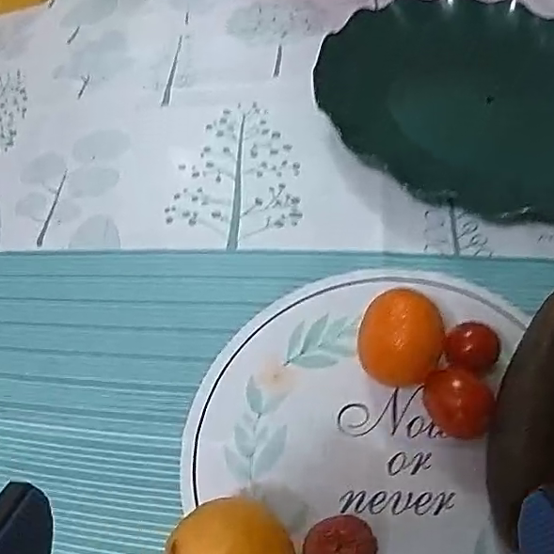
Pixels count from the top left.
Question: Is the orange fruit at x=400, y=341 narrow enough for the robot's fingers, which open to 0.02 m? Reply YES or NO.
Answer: NO

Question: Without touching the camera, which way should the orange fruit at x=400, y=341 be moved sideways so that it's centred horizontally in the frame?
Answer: left

